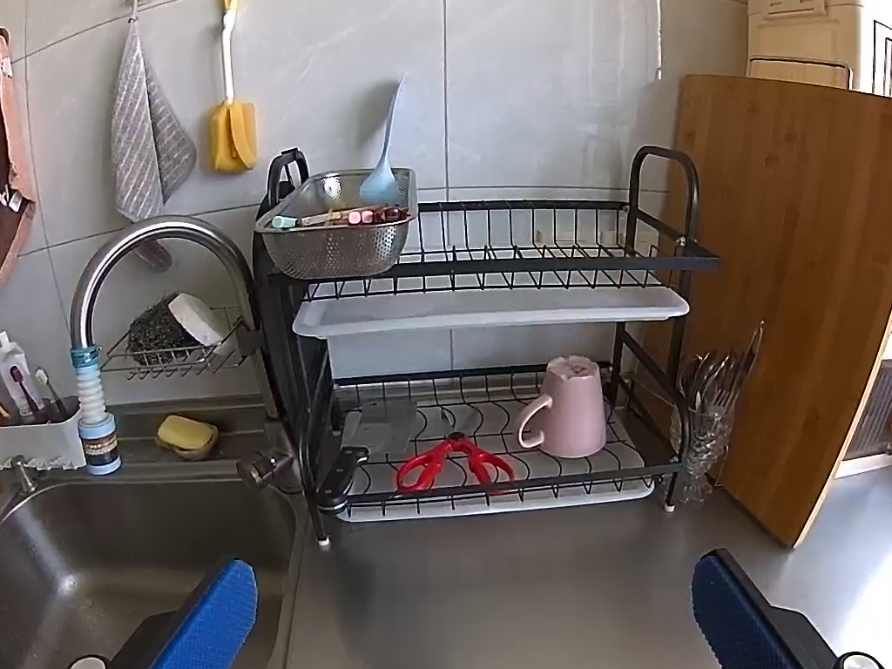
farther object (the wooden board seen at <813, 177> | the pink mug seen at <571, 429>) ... the pink mug
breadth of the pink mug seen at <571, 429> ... 93 millimeters
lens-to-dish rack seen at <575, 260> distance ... 423 millimeters
